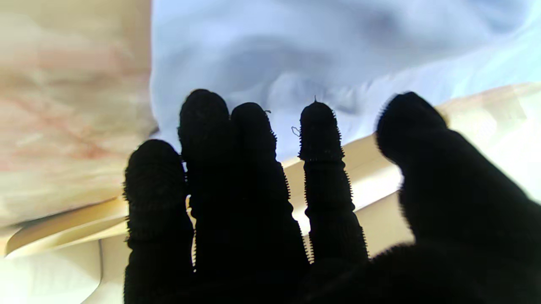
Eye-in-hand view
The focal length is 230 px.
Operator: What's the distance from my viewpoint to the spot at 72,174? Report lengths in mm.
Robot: 249 mm or so.
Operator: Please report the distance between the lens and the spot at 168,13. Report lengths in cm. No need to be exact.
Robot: The spot at 168,13 sits about 10 cm away.
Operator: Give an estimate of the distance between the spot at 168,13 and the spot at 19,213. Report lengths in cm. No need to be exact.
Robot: 43 cm or so.
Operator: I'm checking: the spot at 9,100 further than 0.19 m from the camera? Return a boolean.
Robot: False
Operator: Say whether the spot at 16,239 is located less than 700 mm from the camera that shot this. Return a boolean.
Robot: True
